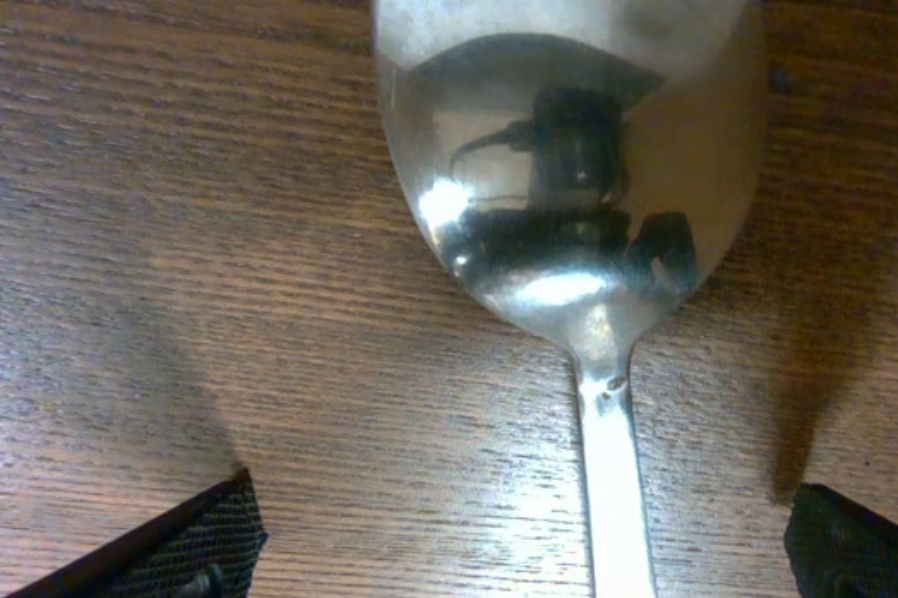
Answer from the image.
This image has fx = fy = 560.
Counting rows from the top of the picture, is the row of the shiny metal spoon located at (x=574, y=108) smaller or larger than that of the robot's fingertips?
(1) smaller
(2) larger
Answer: 1
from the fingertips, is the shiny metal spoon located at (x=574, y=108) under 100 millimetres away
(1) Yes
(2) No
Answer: 1
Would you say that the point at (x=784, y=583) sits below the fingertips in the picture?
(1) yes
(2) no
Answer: 1
